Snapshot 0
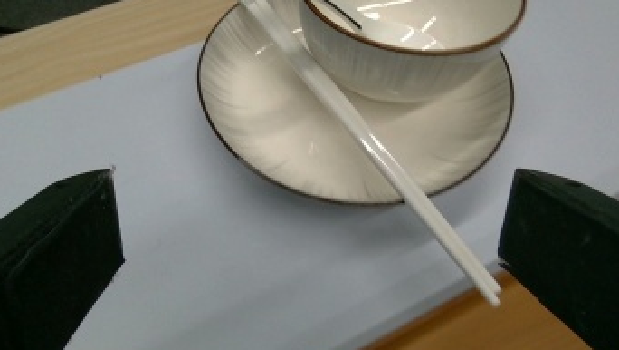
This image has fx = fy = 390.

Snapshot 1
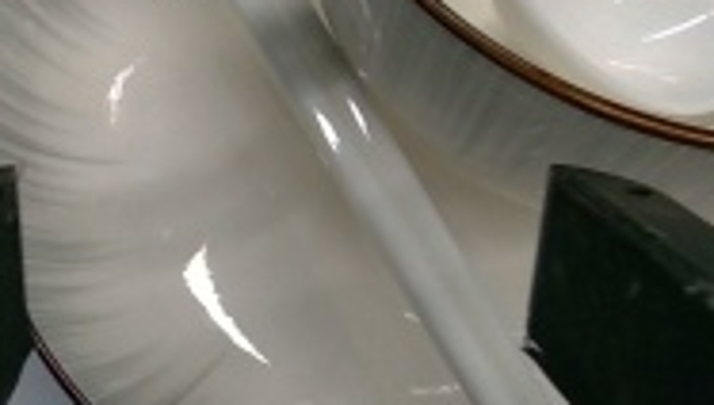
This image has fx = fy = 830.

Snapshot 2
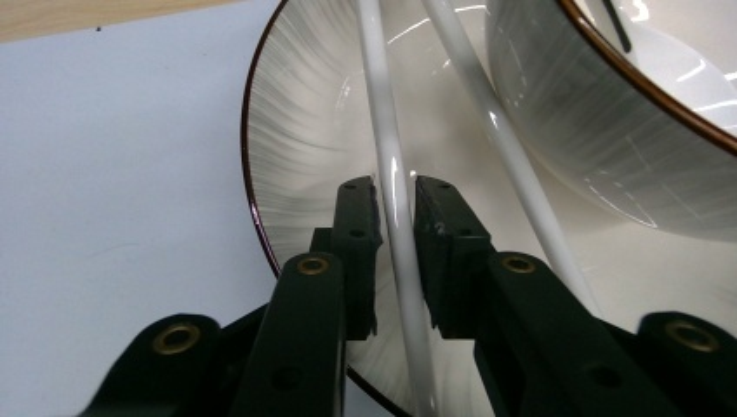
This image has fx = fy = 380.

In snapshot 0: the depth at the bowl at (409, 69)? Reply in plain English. The bowl at (409, 69) is at a depth of 18.9 centimetres.
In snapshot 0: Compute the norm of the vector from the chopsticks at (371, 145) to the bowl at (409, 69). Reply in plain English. A string stretched from the chopsticks at (371, 145) to the bowl at (409, 69) would measure 4.0 centimetres.
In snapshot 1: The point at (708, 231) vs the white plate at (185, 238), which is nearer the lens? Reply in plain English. Checking the point at (708, 231) against the white plate at (185, 238), the one with less depth is the point at (708, 231).
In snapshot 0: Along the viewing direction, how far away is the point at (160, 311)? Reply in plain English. From where the picture was taken, the point at (160, 311) is about 18.9 centimetres away.
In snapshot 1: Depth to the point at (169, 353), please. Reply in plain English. Looking through the camera, the point at (169, 353) is about 15.0 centimetres away.
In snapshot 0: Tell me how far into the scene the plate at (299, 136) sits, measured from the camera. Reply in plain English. The image puts the plate at (299, 136) at a depth of 23.7 centimetres.
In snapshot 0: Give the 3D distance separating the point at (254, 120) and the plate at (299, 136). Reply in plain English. The 3D distance between the point at (254, 120) and the plate at (299, 136) comes to 3.0 centimetres.
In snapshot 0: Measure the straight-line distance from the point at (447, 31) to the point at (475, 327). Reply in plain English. Taking depth into account, the point at (447, 31) and the point at (475, 327) are 16.3 centimetres apart.
